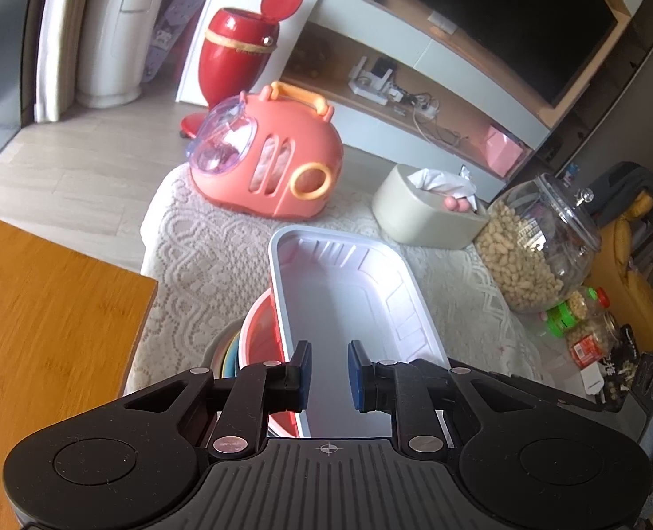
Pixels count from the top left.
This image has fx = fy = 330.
- What is the distance between the camera and pixel x=220, y=263, in meters?
= 0.39
- At which pixel can you see a white rectangular tray, and how far away, in meters? Don't guess: give "can't see it" if it isn't shown.
= x=349, y=295, 0.27 m
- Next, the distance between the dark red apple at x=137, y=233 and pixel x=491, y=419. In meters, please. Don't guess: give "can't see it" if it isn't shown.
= can't see it
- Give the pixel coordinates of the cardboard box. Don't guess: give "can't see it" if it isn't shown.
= can't see it
- Which one is more in the foreground, the pink pet carrier or pixel x=387, y=34? Don't guess: give "can't see it" if it isn't shown.
= pink pet carrier
- Locate the red bin and estimate the distance from the camera (meters). Don't guess: give "can't see it" if it isn't shown.
= x=238, y=51, 0.90 m
